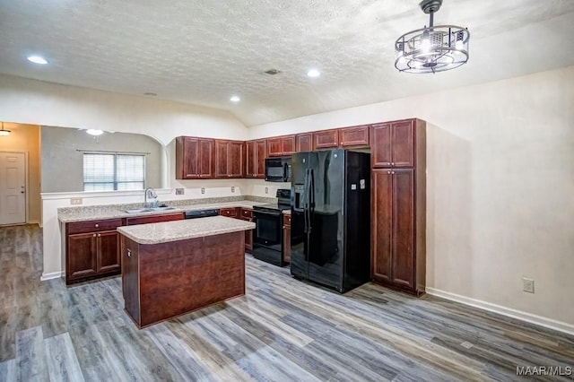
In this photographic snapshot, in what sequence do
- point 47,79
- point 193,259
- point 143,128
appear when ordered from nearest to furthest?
point 193,259 < point 47,79 < point 143,128

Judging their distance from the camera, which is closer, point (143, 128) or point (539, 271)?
point (539, 271)

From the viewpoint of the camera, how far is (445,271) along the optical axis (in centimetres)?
379

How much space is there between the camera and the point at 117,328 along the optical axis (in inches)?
118

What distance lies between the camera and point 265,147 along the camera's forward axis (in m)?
5.89

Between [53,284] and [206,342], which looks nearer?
[206,342]

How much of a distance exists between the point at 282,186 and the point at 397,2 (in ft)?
13.3

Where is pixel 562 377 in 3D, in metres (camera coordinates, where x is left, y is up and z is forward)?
(-2.07, -1.40, 2.32)

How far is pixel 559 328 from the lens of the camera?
9.82ft

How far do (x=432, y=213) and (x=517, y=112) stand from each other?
4.64 ft

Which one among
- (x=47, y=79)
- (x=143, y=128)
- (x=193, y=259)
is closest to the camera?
(x=193, y=259)

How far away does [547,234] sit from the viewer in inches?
121

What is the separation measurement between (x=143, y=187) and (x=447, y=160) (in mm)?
4705

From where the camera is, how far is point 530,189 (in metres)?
3.17

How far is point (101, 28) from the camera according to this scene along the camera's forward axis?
267 cm

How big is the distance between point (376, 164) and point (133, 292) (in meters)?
3.21

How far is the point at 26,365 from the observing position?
2416 mm

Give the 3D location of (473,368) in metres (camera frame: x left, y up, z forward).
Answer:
(-1.45, -1.38, 2.41)

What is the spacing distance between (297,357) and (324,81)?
324 cm

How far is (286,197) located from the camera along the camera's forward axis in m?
5.68

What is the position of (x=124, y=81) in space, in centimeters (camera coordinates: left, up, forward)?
(219, 148, 417)

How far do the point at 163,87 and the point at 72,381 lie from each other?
366cm

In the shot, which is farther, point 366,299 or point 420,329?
point 366,299
